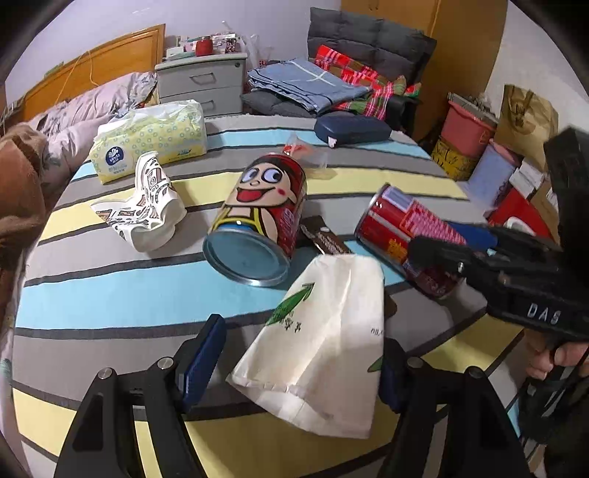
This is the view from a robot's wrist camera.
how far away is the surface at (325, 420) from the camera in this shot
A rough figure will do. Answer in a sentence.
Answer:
The z-distance from the camera to the surface at (325, 420) is 3 inches.
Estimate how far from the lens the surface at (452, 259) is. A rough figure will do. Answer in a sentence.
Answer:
The surface at (452, 259) sits 4 inches from the camera.
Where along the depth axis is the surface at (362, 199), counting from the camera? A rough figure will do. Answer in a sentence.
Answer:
The photo places the surface at (362, 199) at a depth of 8 inches.
